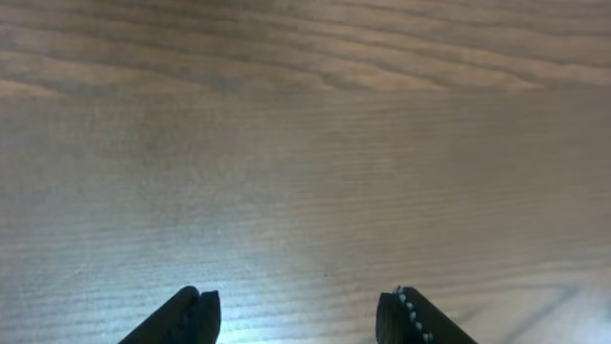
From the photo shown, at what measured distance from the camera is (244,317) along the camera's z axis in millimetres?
271

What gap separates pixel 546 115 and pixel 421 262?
6.90 inches

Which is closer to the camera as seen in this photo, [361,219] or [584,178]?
[361,219]

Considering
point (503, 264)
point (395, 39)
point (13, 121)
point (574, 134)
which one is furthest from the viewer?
point (574, 134)

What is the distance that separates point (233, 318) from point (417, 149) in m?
0.18

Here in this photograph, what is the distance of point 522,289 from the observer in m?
0.35

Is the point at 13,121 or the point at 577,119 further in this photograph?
the point at 577,119

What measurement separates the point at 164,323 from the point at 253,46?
0.23 metres

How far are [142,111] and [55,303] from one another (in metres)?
0.12

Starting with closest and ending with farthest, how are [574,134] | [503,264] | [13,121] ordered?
[13,121] < [503,264] < [574,134]

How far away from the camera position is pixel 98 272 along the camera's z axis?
24.2 centimetres

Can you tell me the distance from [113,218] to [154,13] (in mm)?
130

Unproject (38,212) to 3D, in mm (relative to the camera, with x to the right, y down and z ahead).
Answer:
(-155, 23, 232)

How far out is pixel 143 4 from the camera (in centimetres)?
24.9

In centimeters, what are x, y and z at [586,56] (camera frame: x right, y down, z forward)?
(25.8, -10.6, 37.2)

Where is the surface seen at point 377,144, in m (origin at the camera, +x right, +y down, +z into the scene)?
(0.053, -0.021, 0.302)

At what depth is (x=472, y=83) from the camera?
0.33 meters

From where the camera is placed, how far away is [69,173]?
9.32 inches

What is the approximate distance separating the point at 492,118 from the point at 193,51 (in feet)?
0.80

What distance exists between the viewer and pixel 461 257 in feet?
1.07

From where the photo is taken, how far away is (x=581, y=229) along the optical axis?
0.37m

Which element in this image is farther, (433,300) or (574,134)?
(574,134)

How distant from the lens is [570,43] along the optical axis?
365 millimetres
